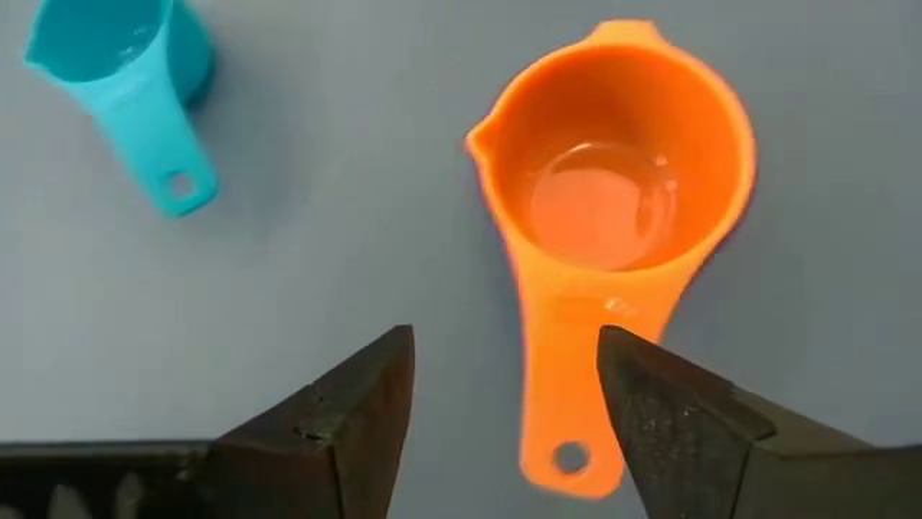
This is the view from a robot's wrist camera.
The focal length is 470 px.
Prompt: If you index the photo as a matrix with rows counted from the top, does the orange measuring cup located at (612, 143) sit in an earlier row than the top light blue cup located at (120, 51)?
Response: no

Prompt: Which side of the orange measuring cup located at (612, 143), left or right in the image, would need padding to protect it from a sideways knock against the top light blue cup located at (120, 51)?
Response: left

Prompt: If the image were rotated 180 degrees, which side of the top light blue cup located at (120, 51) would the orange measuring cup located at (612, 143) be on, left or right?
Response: left

